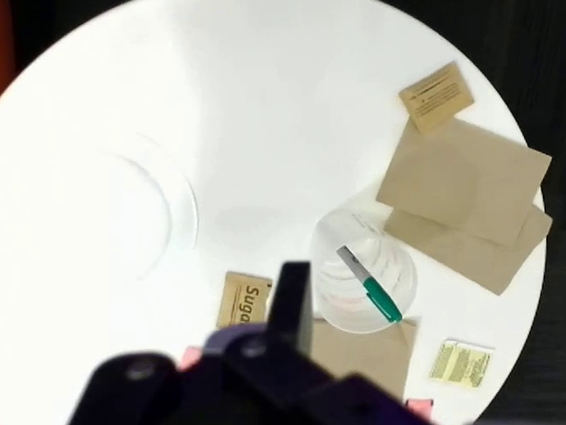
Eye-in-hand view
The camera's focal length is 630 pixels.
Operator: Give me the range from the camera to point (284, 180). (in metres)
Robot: 0.622
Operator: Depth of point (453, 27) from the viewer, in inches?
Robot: 52.5
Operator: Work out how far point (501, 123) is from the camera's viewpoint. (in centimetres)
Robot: 63.0
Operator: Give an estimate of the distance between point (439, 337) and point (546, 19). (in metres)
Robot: 0.959
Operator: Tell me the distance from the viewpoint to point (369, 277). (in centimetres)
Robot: 59.3
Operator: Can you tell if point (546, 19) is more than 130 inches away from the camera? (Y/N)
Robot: N
